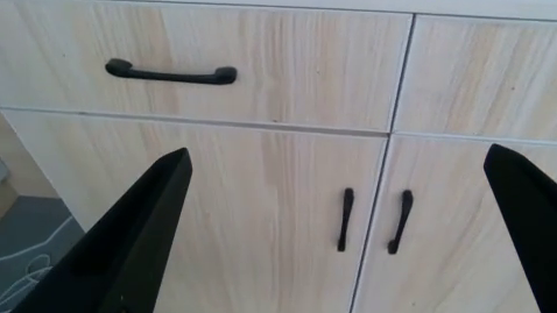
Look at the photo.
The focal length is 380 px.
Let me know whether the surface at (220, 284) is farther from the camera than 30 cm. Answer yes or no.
Yes

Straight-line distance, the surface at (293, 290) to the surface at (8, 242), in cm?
116.1

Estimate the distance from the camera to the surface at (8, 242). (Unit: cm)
137.8

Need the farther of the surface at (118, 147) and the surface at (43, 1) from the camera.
surface at (118, 147)

